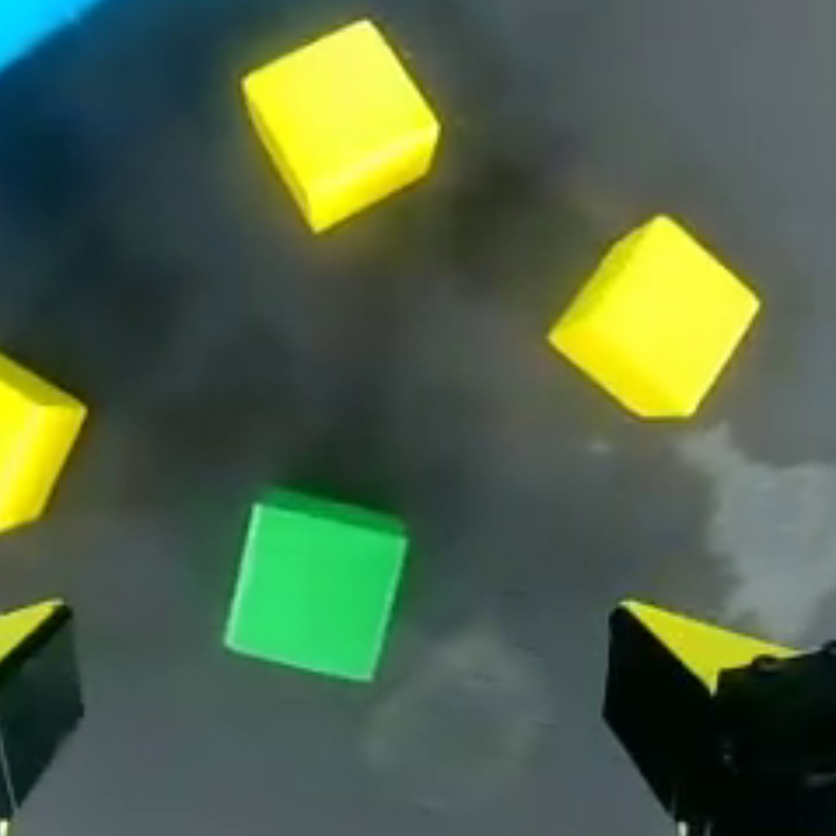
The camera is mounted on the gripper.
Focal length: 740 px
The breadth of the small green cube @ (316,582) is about 3 cm.
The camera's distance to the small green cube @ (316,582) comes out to 13 cm.
